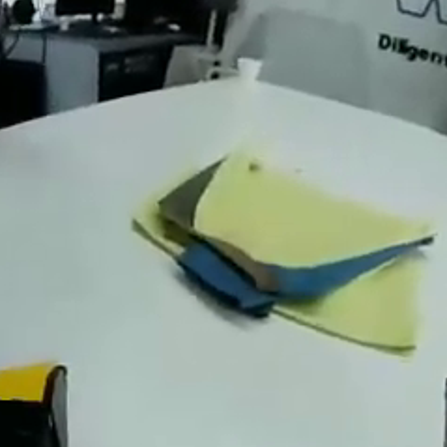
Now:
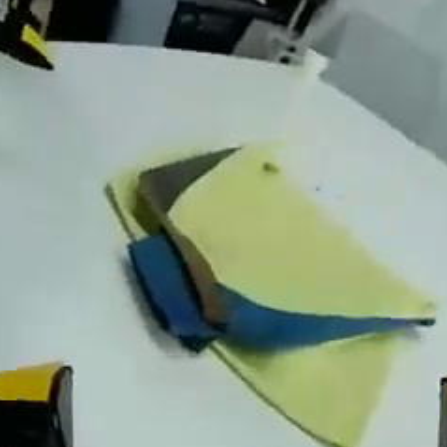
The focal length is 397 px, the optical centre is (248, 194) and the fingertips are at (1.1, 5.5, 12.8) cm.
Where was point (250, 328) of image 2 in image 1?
[297, 286]
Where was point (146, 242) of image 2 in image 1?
[188, 252]
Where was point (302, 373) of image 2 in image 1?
[349, 305]
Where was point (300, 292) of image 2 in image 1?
[321, 248]
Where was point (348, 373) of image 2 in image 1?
[384, 294]
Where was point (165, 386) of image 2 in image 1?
[244, 349]
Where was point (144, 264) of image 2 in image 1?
[198, 269]
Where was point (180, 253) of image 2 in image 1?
[219, 251]
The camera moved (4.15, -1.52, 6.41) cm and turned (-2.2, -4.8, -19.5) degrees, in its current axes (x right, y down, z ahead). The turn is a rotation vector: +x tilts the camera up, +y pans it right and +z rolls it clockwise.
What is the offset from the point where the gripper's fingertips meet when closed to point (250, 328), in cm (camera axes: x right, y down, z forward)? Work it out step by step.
Match in image 1: (297, 286)
Lens distortion: small
Without the rotation = (297, 286) rotated by (2.2, 4.8, 19.5) degrees = (299, 288)
Disparity in x = 299 − 250 = 49 px
Pixels from centre = 299 − 248 = 51 px
Depth = (focal length × move right − pixels from centre × move ahead) ÷ disparity = (397 × 4.15 − 51 × 6.41) ÷ 49 = (1647.55 − 326.91) ÷ 49 = 1320.64 ÷ 49 = 27.0 cm
Right of the camera ≈ 0.1 cm
Down from the camera ≈ 9.5 cm
From the fingertips = (right, down, depth) − fingertips = (0.1, 9.5, 27.0) − (1.1, 5.5, 12.8) = (-1.0, 4.0, 14.2) cm
Is that point where the fingertips would close? no
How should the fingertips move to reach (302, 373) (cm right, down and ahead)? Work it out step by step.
Match in image 1: (349, 305)
Lens distortion: too large to triangulate
Estimated depth ≈ 26.7 cm
Right of the camera ≈ 3.9 cm
Down from the camera ≈ 13.0 cm
From the fingertips = (right, down, depth) − fingertips = (3.9, 13.0, 26.7) − (1.1, 5.5, 12.8) = (2.8, 7.5, 13.9) cm
Is that point where the fingertips would close? no
